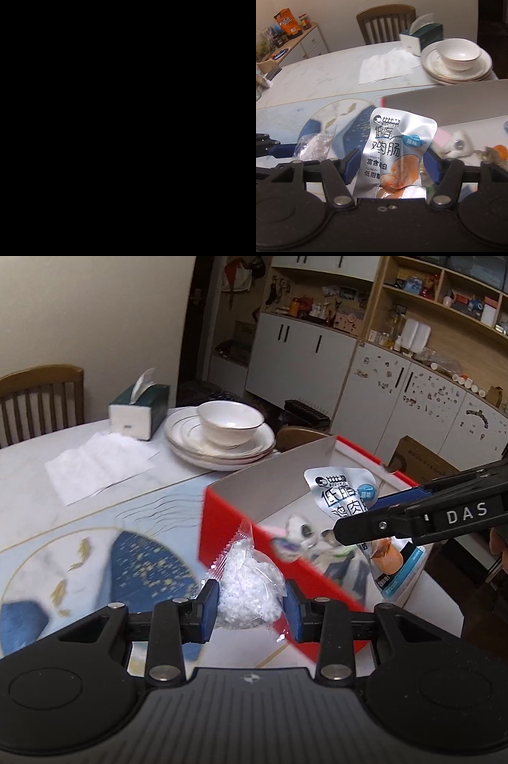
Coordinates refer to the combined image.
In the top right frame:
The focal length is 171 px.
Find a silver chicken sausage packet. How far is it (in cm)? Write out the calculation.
Pixel: (394, 150)
Edges: (388, 191), (406, 111)
Apparent size = sqrt((406 - 388)**2 + (191 - 111)**2) = 82 px
Real size ~ 7.1 cm
Depth = focal length * real size / apparent size = 171 * 7.1 / 82 = 14.8 cm
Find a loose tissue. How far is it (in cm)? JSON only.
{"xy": [387, 66], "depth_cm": 54.3}
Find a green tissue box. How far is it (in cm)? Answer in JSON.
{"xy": [422, 34], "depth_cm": 50.3}
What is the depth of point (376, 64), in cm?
56.2
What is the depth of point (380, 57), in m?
0.587
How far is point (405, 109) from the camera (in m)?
0.314
